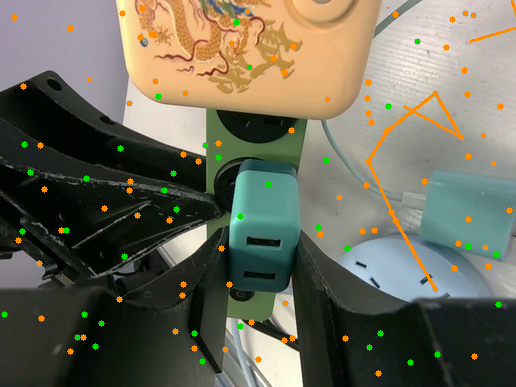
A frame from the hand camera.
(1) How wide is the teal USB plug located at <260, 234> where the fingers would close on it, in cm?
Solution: 2.6 cm
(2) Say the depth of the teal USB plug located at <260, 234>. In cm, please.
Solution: 11.9 cm
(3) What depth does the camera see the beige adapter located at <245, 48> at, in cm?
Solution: 9.0 cm
